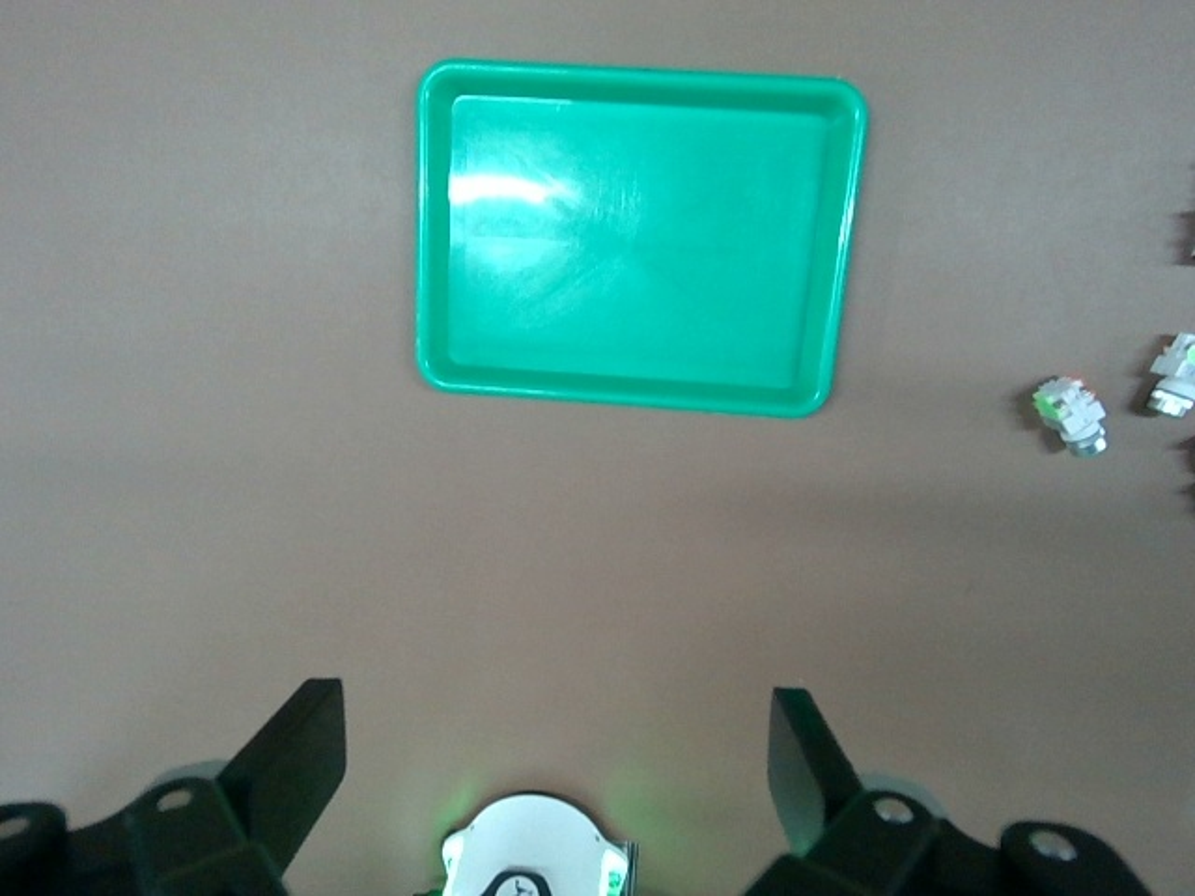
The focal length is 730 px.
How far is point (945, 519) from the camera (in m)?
0.627
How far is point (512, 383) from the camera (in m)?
0.605
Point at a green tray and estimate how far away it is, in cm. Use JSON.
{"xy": [635, 234], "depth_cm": 58.0}
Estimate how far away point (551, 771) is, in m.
0.714
